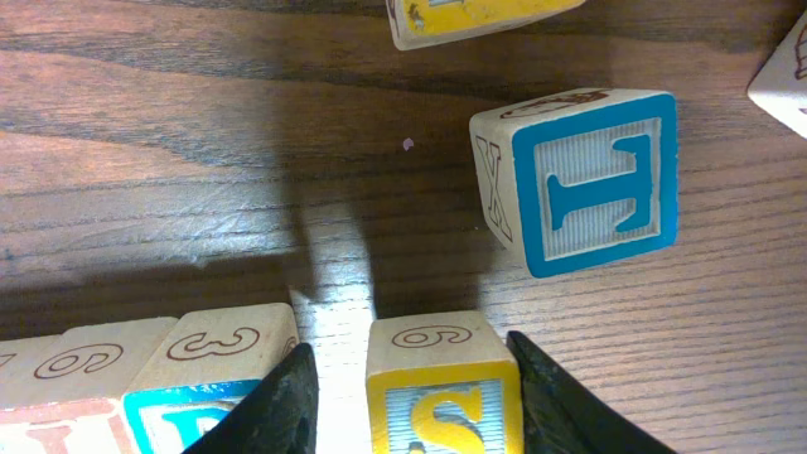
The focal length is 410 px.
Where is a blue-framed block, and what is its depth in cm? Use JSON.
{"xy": [646, 187], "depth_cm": 7.4}
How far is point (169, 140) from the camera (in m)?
0.10
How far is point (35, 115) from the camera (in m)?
0.09
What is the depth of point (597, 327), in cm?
12.1
